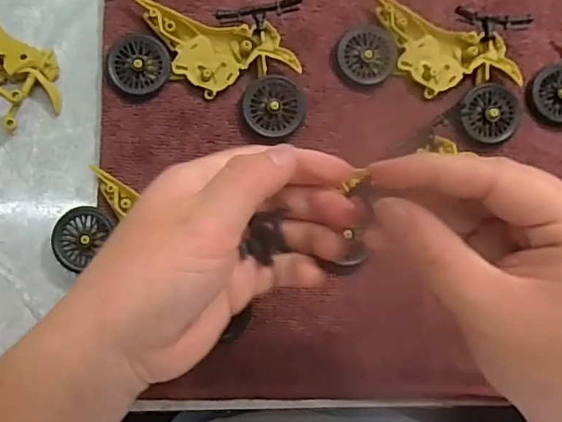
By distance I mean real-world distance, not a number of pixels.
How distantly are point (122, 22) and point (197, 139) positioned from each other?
0.086 metres

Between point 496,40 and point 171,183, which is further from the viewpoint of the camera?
point 496,40

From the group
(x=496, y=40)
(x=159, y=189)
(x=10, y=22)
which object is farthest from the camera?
(x=496, y=40)

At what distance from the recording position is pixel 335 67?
0.354m

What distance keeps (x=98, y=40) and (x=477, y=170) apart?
22.8cm

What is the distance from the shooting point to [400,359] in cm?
33.5

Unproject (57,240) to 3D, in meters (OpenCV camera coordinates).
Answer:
(-0.127, 0.017, 0.284)

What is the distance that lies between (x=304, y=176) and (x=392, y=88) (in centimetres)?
13.9

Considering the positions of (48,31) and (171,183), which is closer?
(171,183)

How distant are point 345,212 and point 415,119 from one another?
0.141 m

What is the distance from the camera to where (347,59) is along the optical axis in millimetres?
355

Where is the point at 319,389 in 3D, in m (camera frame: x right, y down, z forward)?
(0.019, 0.106, 0.327)

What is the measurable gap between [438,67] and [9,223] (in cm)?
28.1

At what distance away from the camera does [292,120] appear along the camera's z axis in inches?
13.19

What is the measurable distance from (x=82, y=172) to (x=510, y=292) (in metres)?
0.224

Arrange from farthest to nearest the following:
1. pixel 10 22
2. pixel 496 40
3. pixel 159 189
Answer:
pixel 496 40 > pixel 10 22 > pixel 159 189

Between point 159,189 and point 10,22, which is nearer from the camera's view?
point 159,189

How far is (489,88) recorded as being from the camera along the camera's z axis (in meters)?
0.376

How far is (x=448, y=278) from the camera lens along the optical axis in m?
0.219

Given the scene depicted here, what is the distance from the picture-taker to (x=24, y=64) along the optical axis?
0.959 ft

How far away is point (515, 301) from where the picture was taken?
8.35 inches

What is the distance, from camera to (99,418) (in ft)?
0.680

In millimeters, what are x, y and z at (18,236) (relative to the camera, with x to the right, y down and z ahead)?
(-154, 15, 289)
